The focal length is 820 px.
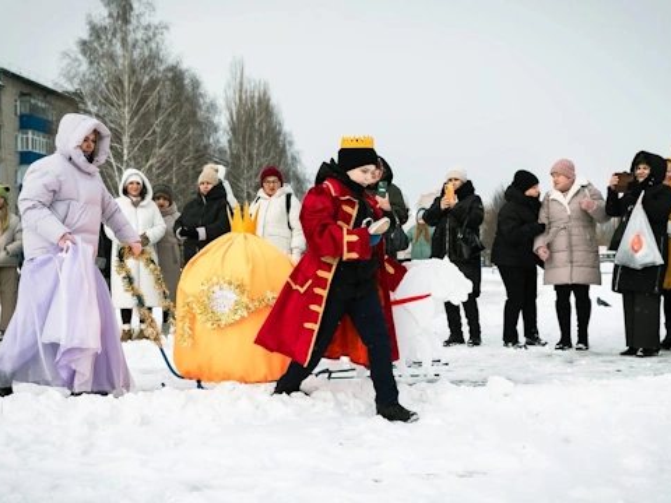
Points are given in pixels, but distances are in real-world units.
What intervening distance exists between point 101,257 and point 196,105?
34.3 m

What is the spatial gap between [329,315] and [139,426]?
57.1 inches

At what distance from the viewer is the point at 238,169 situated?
164ft

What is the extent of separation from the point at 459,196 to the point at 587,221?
1724 mm

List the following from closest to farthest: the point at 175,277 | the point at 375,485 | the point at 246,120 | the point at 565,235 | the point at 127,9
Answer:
the point at 375,485, the point at 565,235, the point at 175,277, the point at 127,9, the point at 246,120

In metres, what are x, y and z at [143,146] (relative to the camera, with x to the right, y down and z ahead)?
(-8.68, -4.76, 36.90)

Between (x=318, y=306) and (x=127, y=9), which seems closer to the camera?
(x=318, y=306)

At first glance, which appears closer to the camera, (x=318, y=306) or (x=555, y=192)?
(x=318, y=306)

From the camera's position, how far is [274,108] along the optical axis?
5392cm

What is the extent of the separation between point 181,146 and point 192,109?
2.95 metres

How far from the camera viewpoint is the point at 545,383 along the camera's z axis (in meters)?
6.59

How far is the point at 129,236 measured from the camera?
6740 millimetres

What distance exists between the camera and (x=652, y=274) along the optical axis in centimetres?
856

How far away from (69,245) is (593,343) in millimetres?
6701

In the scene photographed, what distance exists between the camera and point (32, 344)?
5890 mm

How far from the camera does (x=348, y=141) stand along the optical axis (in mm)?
5624

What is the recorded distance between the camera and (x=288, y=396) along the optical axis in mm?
5691

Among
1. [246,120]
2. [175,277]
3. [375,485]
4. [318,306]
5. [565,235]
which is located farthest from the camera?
[246,120]

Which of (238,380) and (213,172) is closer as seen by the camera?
(238,380)

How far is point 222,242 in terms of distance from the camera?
21.5 ft

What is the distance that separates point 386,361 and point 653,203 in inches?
180

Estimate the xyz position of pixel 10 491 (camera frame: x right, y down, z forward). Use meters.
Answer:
(-1.42, 1.04, 3.57)

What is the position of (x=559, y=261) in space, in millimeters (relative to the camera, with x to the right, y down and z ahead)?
(2561, 120, 9287)
